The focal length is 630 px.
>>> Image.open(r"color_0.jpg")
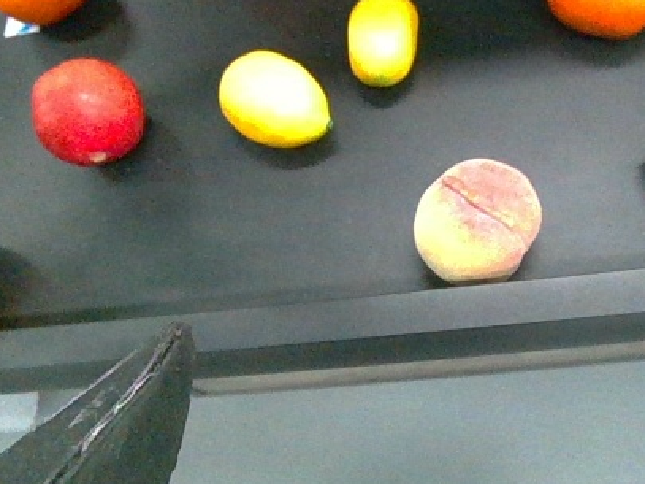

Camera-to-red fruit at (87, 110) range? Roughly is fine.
479 millimetres
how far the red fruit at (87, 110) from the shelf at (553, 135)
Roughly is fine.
343 millimetres
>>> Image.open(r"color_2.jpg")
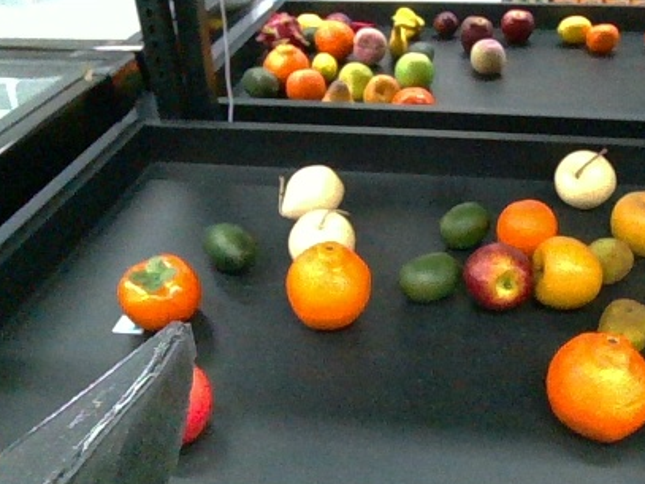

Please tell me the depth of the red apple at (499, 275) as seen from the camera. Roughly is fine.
724 millimetres
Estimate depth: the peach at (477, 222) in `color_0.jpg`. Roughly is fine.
381 millimetres
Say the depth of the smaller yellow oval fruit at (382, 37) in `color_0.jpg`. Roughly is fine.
464 millimetres
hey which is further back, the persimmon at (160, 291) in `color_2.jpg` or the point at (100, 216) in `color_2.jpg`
the point at (100, 216) in `color_2.jpg`
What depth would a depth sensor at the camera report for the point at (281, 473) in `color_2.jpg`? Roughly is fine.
600 millimetres
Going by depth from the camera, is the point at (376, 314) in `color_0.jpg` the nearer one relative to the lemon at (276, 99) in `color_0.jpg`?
yes
